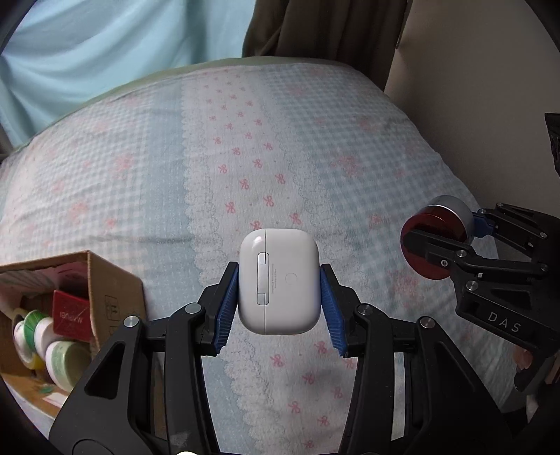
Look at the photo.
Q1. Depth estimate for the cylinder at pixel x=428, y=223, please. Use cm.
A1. 11.9 centimetres

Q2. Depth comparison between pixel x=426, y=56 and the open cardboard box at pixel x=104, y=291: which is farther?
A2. Pixel x=426, y=56

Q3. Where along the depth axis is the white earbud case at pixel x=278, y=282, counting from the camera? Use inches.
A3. 3.7 inches

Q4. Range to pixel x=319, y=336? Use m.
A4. 0.198 metres

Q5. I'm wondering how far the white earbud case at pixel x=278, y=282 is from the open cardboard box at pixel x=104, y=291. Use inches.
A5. 5.8 inches

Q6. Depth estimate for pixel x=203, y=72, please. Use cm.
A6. 40.0 centimetres

